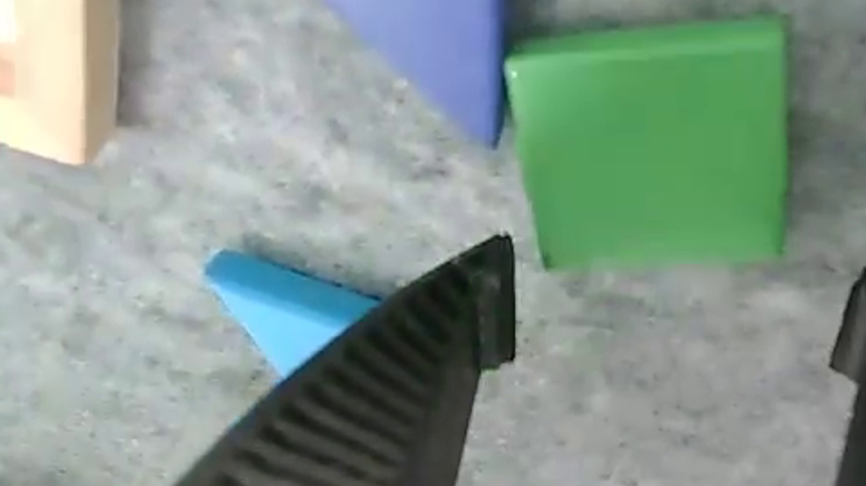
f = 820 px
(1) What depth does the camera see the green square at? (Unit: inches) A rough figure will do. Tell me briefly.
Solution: Seen from the camera, the green square lies at a depth of 4 inches.
